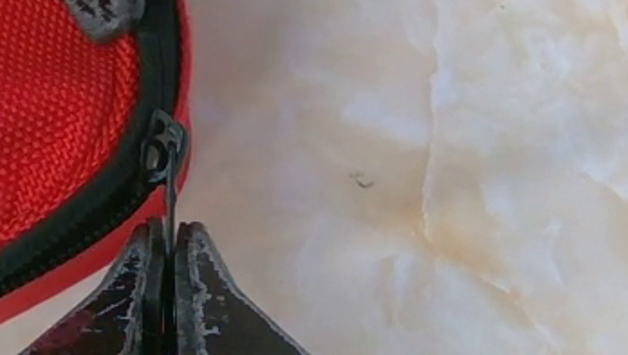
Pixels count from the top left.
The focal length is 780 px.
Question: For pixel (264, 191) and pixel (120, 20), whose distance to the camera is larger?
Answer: pixel (264, 191)

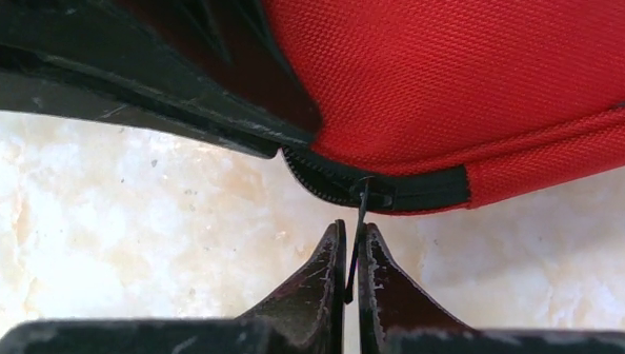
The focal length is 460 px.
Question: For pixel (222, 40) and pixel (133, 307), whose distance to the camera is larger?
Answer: pixel (133, 307)

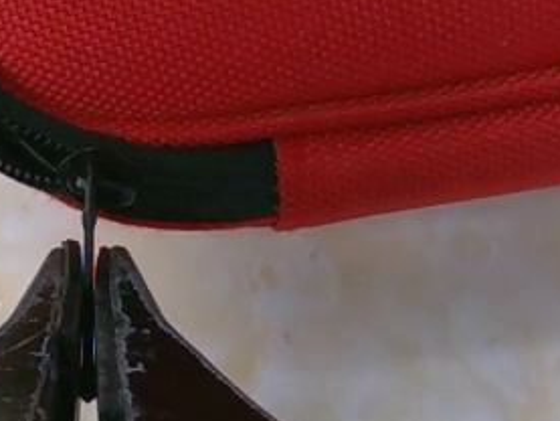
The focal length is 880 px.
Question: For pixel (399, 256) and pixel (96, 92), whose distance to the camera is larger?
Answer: pixel (399, 256)

